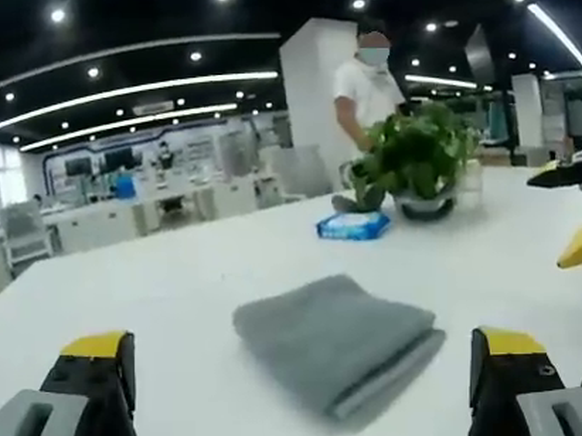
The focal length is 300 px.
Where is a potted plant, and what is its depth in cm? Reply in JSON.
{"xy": [419, 153], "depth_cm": 69.4}
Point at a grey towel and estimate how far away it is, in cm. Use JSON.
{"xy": [334, 343], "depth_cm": 28.7}
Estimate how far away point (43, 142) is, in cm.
417.9
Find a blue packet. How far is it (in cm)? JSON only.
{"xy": [340, 227], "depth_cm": 73.6}
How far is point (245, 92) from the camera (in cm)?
571.3
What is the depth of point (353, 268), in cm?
55.3
